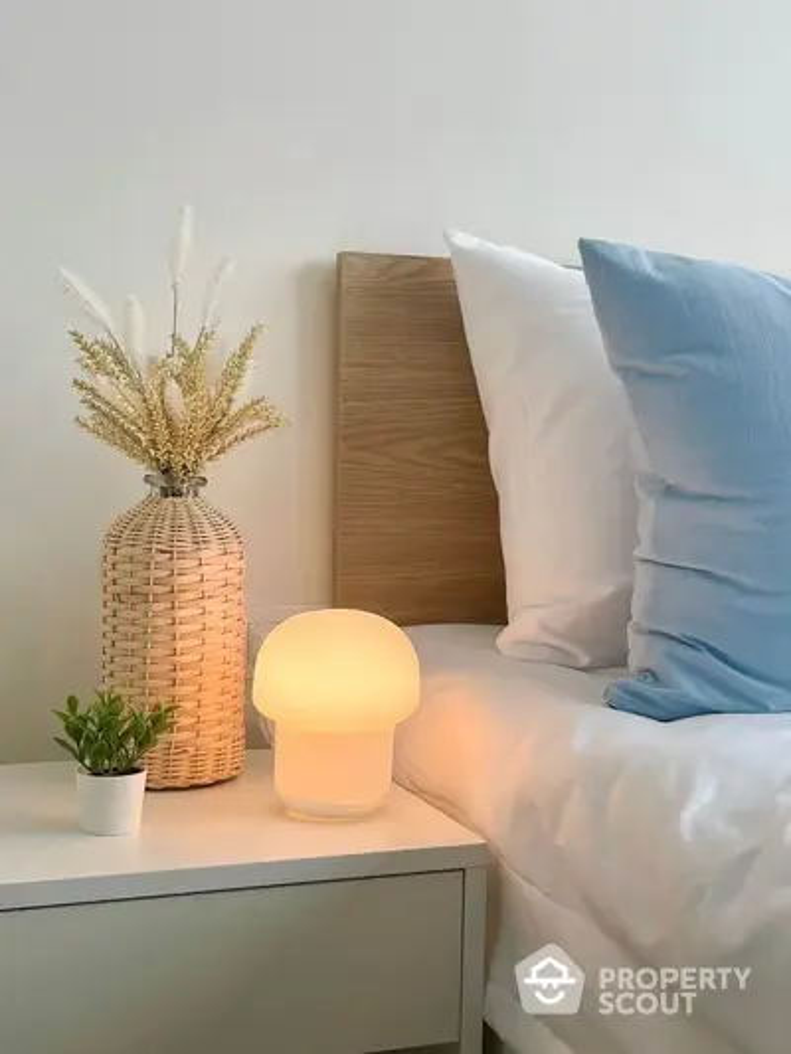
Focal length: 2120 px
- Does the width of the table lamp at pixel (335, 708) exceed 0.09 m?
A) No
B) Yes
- B) Yes
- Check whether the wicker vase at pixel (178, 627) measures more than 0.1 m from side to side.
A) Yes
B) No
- A) Yes
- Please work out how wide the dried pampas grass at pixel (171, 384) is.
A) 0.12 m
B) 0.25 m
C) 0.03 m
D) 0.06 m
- B) 0.25 m
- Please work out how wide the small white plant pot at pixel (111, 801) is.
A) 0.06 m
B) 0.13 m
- A) 0.06 m
